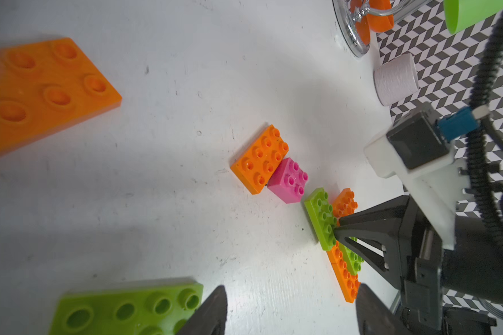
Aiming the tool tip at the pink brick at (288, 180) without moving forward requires 9mm to the right and 3mm up.
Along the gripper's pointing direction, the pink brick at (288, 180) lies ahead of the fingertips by 101mm.
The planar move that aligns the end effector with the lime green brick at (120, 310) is 81mm to the left and 11mm down.
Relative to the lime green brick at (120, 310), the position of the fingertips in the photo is higher.
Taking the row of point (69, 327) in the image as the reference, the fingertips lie above it.
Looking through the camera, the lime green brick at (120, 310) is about 96mm away.
